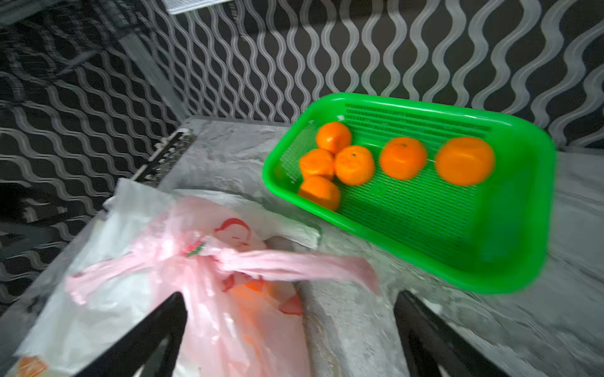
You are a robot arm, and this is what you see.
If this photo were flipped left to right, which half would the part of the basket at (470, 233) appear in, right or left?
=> left
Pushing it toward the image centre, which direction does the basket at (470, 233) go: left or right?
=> left
